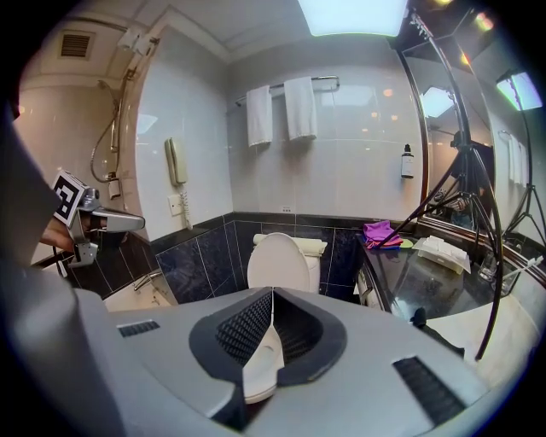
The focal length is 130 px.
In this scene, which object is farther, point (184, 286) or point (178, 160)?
point (184, 286)

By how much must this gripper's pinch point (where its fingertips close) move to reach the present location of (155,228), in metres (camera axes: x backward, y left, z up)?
(-0.332, 0.501, 0.027)

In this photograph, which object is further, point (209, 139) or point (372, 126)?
point (209, 139)

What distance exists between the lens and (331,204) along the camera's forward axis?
66.4cm

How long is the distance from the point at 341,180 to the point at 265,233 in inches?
22.27

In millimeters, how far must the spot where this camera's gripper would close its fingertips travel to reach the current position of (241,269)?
1063

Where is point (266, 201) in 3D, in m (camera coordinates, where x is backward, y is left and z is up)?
(-0.803, 0.049, 0.133)

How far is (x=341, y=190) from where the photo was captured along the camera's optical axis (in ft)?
2.045

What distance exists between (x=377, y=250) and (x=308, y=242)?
0.348m

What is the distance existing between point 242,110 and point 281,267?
3.268ft

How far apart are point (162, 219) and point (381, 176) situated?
1062mm

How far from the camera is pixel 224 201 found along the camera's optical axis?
2.750ft

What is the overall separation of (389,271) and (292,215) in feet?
1.816

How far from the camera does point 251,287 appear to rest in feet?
2.296

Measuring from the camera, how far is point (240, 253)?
1.023 m

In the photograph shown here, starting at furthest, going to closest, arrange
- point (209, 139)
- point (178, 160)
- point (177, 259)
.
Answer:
point (209, 139), point (177, 259), point (178, 160)

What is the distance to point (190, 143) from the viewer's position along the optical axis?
0.545m

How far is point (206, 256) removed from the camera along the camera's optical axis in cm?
71.9

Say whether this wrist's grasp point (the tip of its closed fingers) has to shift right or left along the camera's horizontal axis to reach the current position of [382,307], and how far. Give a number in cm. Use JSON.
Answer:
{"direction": "right", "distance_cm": 31.1}

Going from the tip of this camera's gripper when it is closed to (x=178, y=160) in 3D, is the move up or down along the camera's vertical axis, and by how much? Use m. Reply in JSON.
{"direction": "up", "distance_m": 0.317}

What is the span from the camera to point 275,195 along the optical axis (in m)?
0.771

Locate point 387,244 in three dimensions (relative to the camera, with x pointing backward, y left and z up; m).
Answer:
(-0.460, -0.502, -0.099)

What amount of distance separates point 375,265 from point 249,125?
2.922ft

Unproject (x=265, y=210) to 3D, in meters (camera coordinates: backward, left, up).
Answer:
(-0.823, 0.055, 0.075)

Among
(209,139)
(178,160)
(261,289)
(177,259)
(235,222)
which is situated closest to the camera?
(261,289)

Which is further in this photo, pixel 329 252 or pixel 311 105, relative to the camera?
pixel 329 252

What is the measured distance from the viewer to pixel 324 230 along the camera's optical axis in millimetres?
716
